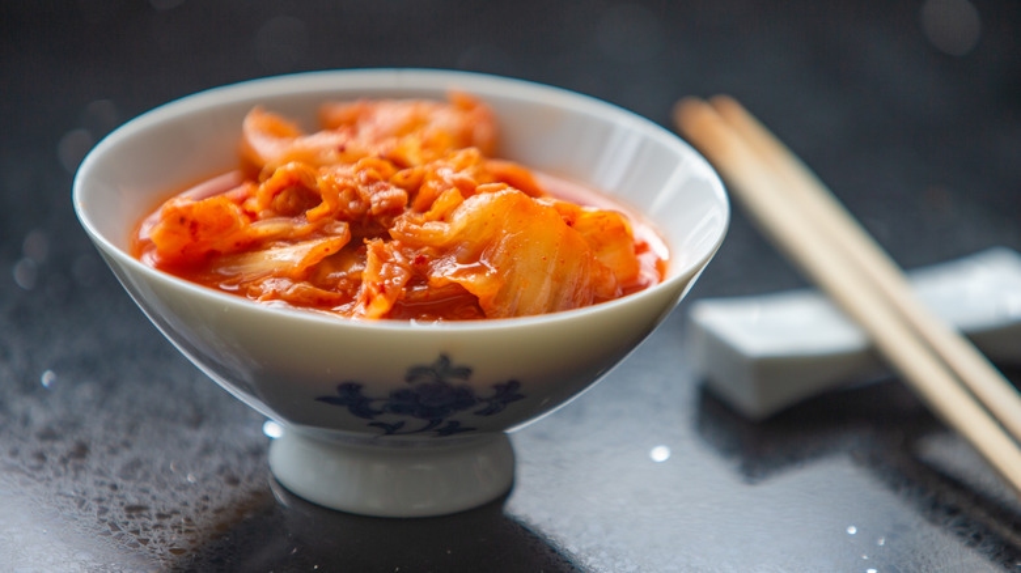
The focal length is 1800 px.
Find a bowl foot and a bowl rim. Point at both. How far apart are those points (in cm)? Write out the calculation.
Bowl foot: pixel (395, 474), depth: about 30.3 cm
Bowl rim: pixel (392, 84), depth: about 36.1 cm
Difference across the image: about 7.2 cm
Depth difference = 36.1 - 30.3 = 5.8 cm
Straight-line distance = sqrt(difference across the image^2 + depth difference^2) = sqrt(7.2^2 + 5.8^2) = 9.2 cm
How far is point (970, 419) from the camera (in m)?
0.322
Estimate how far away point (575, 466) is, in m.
0.326
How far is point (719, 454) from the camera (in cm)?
33.5
